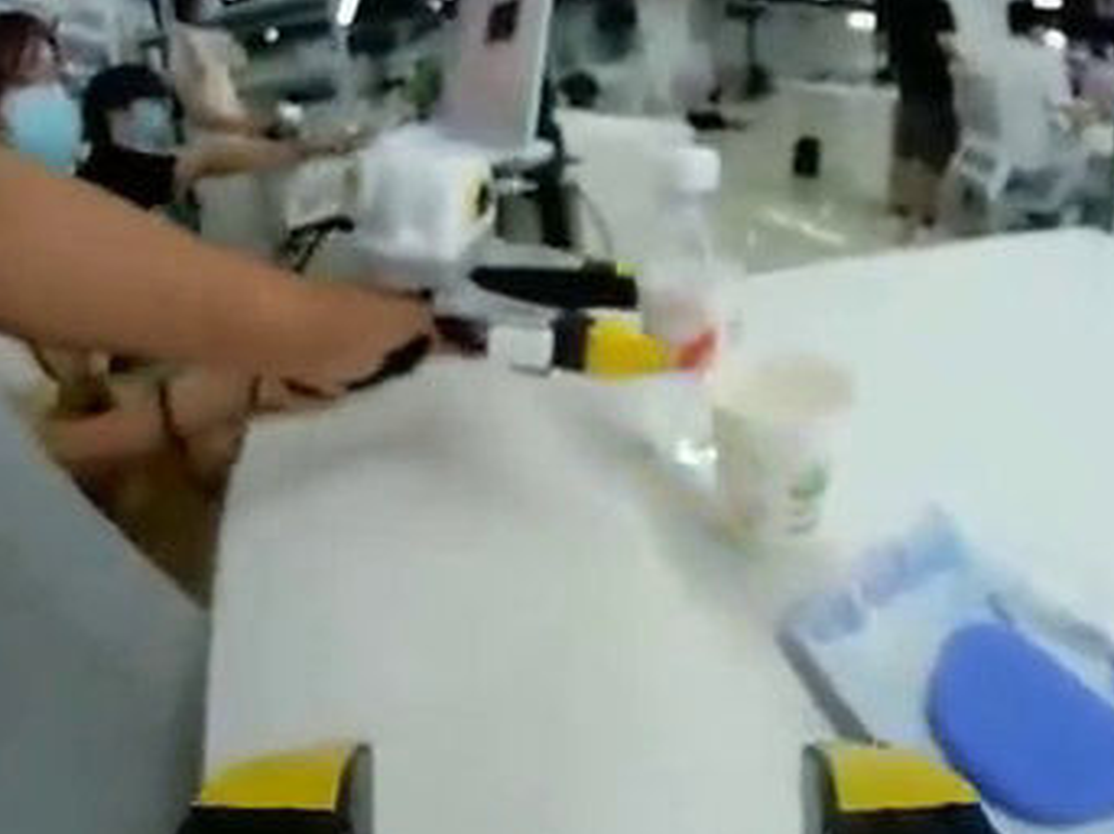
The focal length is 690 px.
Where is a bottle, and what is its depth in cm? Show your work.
Position in the image: (683, 277)
Endpoints: (641, 308), (722, 308)
Size in pixels = 722 − 641 = 81 px
Physical size ≈ 4.2 cm
Depth = focal length × physical size ÷ size in pixels = 690 × 4.2 ÷ 81 = 35.8 cm
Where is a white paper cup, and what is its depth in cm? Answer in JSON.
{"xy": [764, 446], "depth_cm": 29.1}
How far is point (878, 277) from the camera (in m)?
0.66
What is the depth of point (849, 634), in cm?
26.7
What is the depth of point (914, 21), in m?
2.60
